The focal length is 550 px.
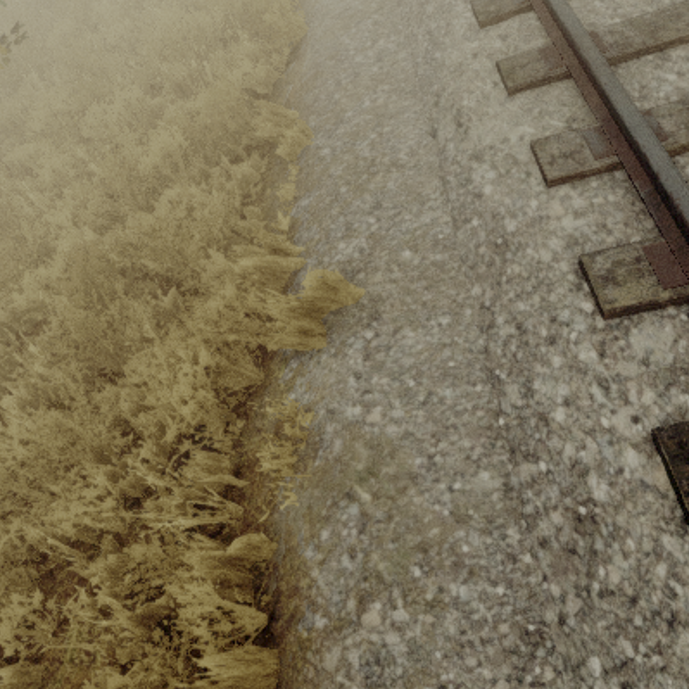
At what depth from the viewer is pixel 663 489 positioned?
7.10ft

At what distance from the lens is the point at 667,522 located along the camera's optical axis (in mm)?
2088

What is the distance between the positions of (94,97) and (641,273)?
6784 mm

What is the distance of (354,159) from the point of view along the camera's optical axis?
4399 millimetres

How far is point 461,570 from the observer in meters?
2.33

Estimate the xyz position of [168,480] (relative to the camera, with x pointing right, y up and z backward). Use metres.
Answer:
(-1.15, -0.90, -3.52)

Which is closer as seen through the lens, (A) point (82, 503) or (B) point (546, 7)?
(A) point (82, 503)

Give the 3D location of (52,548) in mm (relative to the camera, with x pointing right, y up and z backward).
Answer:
(-1972, -1385, -3609)

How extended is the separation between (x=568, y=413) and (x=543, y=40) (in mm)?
3169

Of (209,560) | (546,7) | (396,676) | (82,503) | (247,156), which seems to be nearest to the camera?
(396,676)

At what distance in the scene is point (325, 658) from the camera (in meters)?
2.33

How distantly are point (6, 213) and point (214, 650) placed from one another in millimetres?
5475

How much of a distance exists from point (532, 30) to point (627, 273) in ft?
8.64

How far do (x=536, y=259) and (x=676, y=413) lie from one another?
3.65ft

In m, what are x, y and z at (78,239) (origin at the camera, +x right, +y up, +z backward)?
(-2.50, 0.97, -5.24)

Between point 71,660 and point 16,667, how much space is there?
294mm

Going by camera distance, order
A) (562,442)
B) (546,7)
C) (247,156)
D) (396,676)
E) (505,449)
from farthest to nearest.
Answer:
1. (247,156)
2. (546,7)
3. (505,449)
4. (562,442)
5. (396,676)

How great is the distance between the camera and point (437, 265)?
136 inches

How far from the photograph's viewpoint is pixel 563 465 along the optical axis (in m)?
2.39

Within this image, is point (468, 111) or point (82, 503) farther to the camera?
point (468, 111)

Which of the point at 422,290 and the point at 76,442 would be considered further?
the point at 76,442

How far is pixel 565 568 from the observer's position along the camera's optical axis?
7.12 ft

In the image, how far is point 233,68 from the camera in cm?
651
